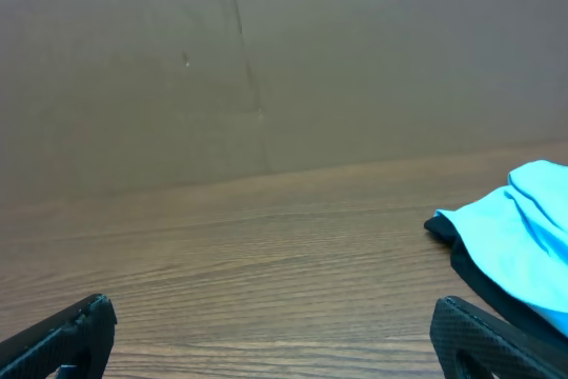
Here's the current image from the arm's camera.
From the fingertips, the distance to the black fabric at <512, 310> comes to twenty-nine centimetres.
